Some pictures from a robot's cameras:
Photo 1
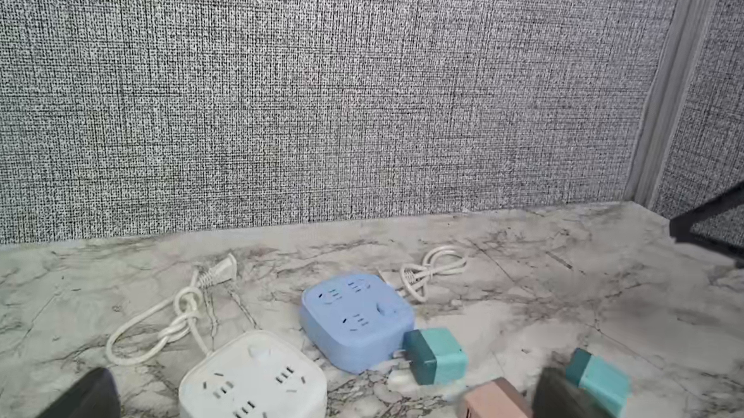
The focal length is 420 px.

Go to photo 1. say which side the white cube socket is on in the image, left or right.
left

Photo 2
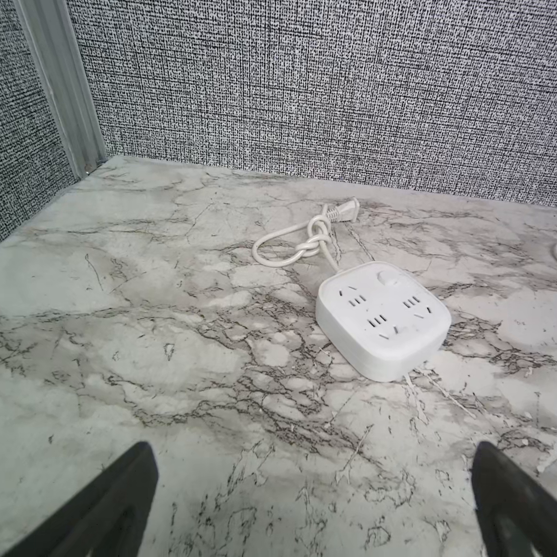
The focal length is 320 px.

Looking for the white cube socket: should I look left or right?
right

